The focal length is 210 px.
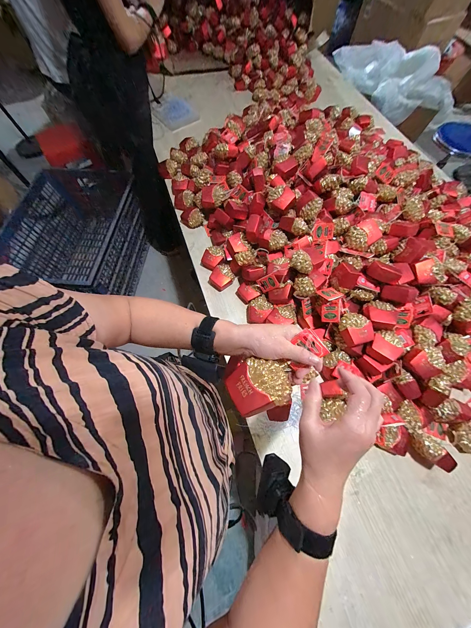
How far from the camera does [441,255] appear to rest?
2.002ft

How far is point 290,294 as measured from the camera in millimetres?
606

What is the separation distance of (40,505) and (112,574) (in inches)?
2.56

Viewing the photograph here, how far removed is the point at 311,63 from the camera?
115.8cm

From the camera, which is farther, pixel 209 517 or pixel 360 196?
pixel 360 196

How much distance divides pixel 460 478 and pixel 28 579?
82.6 centimetres

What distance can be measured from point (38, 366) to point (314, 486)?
0.289 m

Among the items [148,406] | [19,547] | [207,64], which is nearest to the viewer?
[19,547]

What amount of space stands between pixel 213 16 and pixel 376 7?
1.393 metres

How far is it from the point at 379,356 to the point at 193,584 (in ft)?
1.752

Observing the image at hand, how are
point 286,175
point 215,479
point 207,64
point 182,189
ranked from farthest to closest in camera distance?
point 207,64
point 182,189
point 286,175
point 215,479

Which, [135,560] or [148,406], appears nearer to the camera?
[135,560]

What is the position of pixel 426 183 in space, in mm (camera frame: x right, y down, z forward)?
(686, -471, 753)

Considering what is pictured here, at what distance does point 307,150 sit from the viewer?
2.256ft

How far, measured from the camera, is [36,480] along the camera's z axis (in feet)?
0.420

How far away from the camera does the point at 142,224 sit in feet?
4.316

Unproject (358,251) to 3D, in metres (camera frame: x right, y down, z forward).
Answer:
(0.352, -0.180, 0.598)

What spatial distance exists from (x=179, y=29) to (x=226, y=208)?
1.248 meters

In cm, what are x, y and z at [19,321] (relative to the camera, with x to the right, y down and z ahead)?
(-17.4, 0.6, 16.9)

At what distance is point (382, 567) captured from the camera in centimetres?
45.0

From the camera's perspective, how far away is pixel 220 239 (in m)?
0.734

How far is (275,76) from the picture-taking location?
42.18 inches

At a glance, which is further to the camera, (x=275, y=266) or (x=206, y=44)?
(x=206, y=44)
